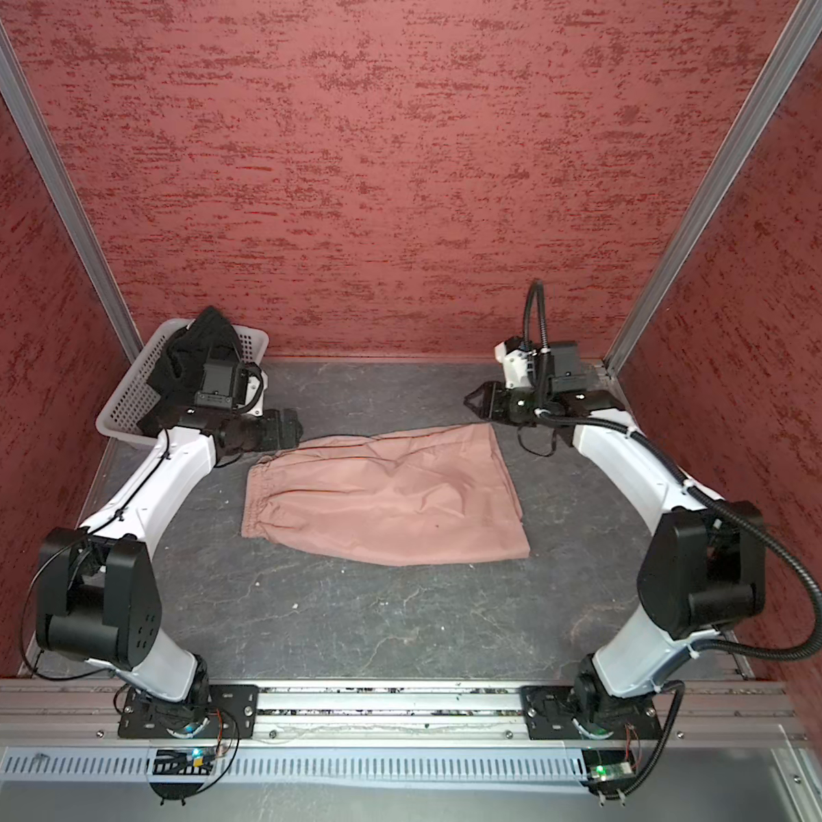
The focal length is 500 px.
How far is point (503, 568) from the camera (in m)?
0.905
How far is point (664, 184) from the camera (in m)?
0.929
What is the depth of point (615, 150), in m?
0.878
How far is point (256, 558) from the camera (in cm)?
91.6
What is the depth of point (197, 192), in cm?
93.2
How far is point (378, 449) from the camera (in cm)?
103.9
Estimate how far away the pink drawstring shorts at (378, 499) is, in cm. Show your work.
Edge pixels: (244, 508), (512, 490)
Actual span ≈ 52.4 cm
Span in the image = √((512 − 244)² + (508 − 490)²) = 269 px
Distance from the camera = focal length × actual span / span in the image = 500 × 52.4 / 269 = 97.4 cm
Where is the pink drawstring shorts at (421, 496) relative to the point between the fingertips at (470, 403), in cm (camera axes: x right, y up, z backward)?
-8.6, -17.7, -3.6
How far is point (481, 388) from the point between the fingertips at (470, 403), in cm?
7.3
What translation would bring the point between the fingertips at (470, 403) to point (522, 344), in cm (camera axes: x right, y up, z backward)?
6.4, 9.5, 9.0
